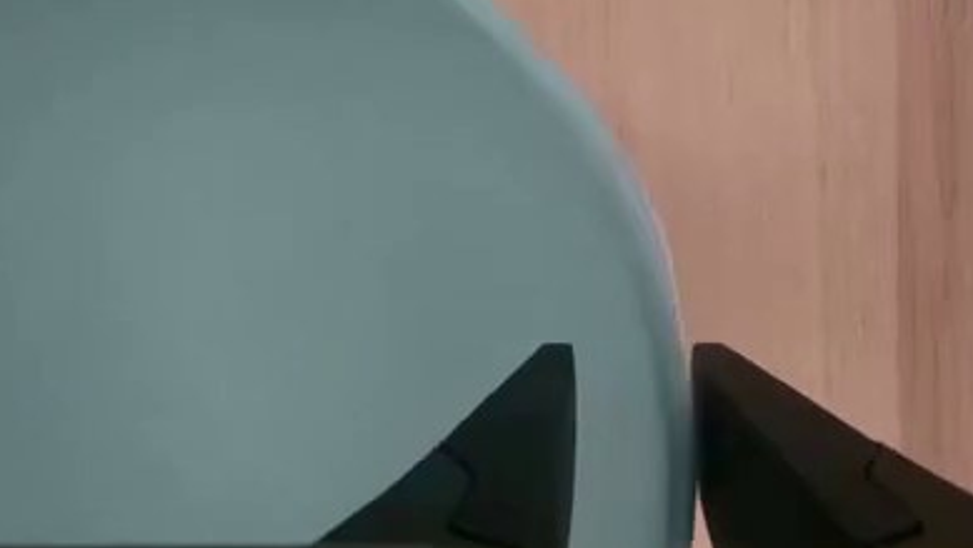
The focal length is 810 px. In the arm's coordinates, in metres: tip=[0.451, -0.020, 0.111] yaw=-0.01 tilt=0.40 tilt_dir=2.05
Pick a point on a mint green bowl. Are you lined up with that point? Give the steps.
Mint green bowl: pixel (208, 196)
Going straight down, the gripper lands at: (685, 303)
Gap right in the image ≈ -0.075 m
Gap up in the image ≈ 0.024 m
Image right, in the arm's axes = (cos(yaw), sin(yaw)) = (cos(-0.01), sin(-0.01)) = (1.000, -0.010)
Image up, in the arm's axes = (-sin(yaw), cos(yaw)) = (0.010, 1.000)
Move = gap right · image right + gap up · image up = -0.075 · (1.000, -0.010) + 0.024 · (0.010, 1.000) = (-0.075, 0.025) m
New position = tip + move = (0.451, -0.020) + (-0.075, 0.025) = (0.376, 0.005) m
Distance to move = √((-0.075)² + 0.025²) = 0.079 m
Lined up (within 0.02 m)? 0.079 ≥ 0.02, so no
